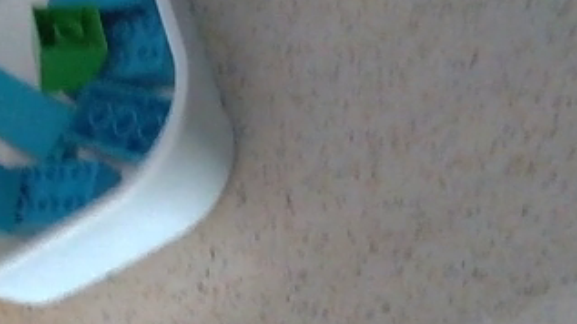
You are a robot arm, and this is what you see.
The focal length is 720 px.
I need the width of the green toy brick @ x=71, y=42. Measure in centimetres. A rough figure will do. 3 cm
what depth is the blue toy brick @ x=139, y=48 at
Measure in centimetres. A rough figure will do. 35 cm
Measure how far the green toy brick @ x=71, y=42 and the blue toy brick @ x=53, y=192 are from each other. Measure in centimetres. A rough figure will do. 8 cm
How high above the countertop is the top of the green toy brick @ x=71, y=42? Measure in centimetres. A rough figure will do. 4 cm
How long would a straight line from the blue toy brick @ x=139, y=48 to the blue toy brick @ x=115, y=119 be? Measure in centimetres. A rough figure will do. 4 cm
